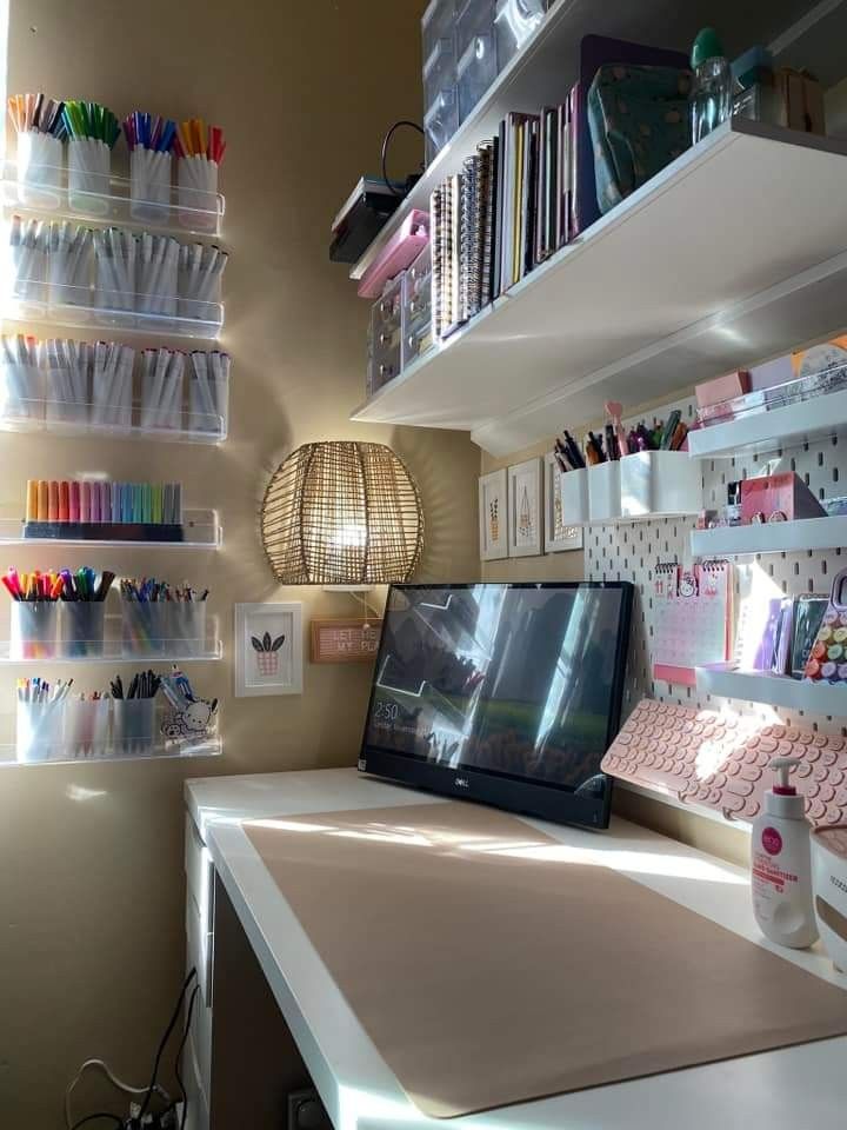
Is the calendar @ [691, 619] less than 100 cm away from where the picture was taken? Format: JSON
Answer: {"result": false}
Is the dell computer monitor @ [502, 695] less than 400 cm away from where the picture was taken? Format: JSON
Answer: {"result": true}
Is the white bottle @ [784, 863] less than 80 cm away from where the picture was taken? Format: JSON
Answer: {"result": false}
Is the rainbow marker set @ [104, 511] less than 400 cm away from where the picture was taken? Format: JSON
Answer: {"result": true}
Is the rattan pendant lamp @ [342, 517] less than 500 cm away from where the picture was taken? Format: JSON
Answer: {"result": true}
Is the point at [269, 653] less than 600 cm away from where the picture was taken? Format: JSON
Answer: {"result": true}
